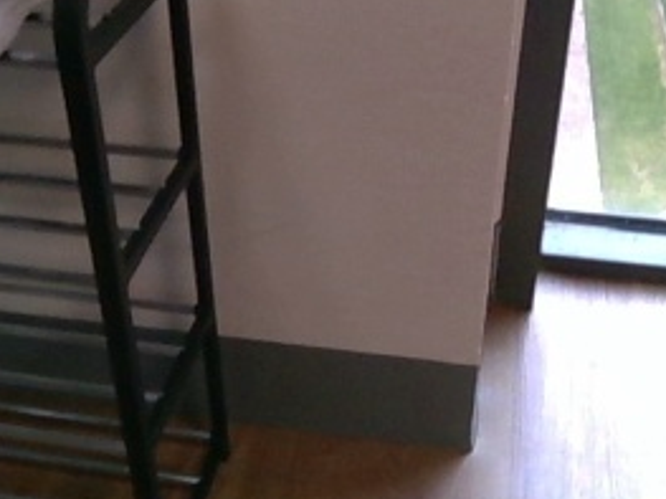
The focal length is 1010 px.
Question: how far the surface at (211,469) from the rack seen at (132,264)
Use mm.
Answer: Roughly 382 mm in a straight line.

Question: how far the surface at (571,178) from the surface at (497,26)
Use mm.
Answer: Roughly 542 mm in a straight line.

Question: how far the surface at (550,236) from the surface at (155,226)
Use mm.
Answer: Roughly 687 mm in a straight line.

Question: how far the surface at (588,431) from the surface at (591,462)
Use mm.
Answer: Roughly 45 mm in a straight line.

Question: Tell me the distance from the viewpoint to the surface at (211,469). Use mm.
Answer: 1014 mm from the camera.

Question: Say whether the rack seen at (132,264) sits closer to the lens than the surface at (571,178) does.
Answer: yes

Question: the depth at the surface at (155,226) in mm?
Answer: The depth is 756 mm.

